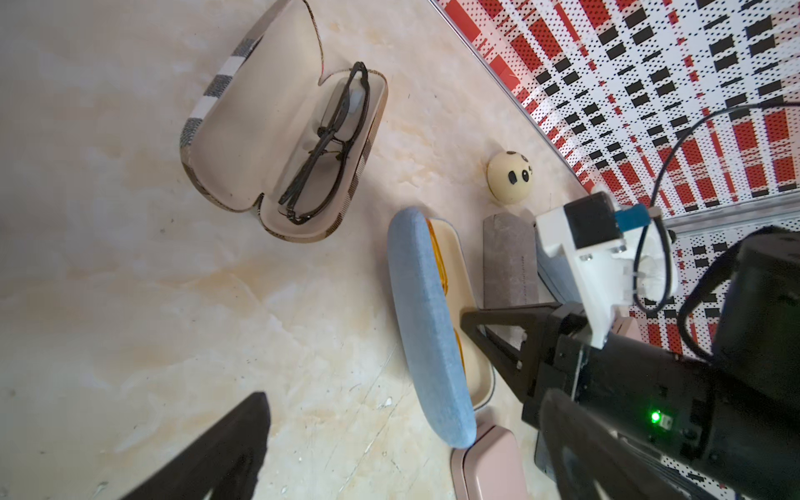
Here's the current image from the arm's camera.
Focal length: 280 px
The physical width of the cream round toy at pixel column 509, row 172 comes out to 5.5 centimetres.
